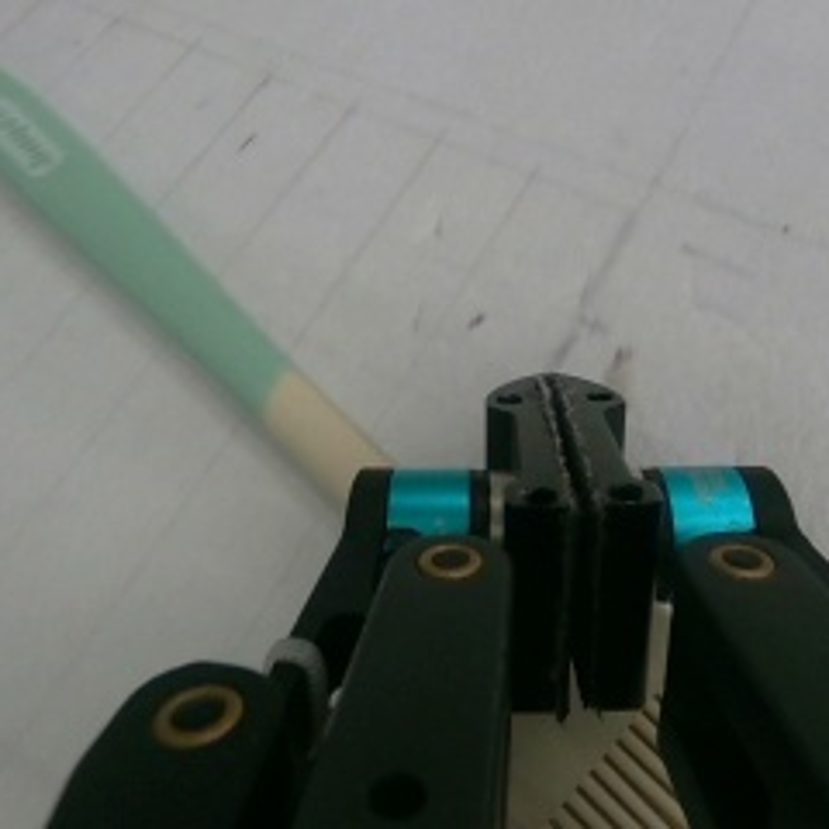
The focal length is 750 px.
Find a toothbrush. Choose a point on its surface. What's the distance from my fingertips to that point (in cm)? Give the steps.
Where the fingertips would meet: pixel (528, 457), depth ≈ 11.2 cm
Toothbrush: pixel (126, 243), depth ≈ 13.2 cm
Ahead = object depth − fingertip depth = 13.2 − 11.2 = 2.0 cm
Right of the fingertips ≈ -7.0 cm
Down from the fingertips ≈ -3.7 cm
Total distance = √(ahead² + right² + down²) = √(2.0² + (-7.0)² + (-3.7)²) = 8.2 cm
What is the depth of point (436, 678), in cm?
5.4
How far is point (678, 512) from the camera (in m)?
0.076
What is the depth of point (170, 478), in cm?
11.4
